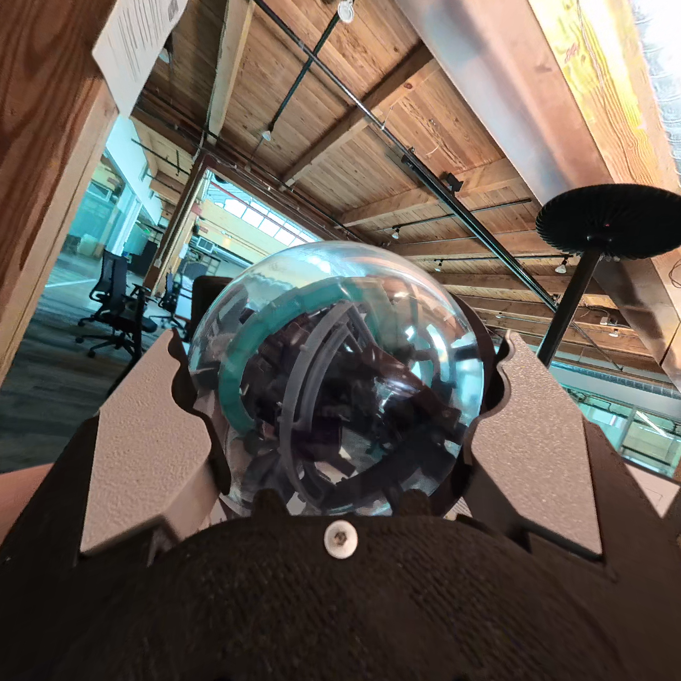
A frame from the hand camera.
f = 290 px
The point at (624, 233) has a depth from the camera of 0.924 m.
Depth-wise, of the point at (342, 540) and the maze ball at (335, 376), the nearer is the point at (342, 540).
The scene depth at the point at (410, 124) is 2.914 m.
The real-world distance between the point at (624, 233) and the point at (445, 79) is approximately 2.275 m.
The distance from the camera to the point at (27, 603) is 0.045 m.
